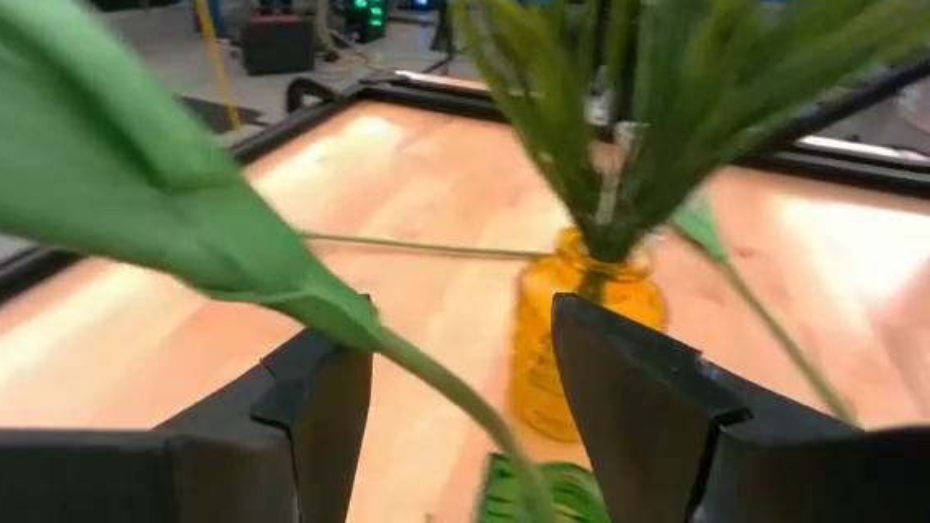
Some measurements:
What about the broad green leaf located at (44, 147), within 170 mm of the jaw tips? Answer yes or no.
Yes

Starting from the current fingertip position, how should the arm move in the gripper frame to reach the green stem located at (822, 386)? I need it in mm. Reply in plain English.
236 mm to the right, 138 mm down and 168 mm forward, relative to the hand.

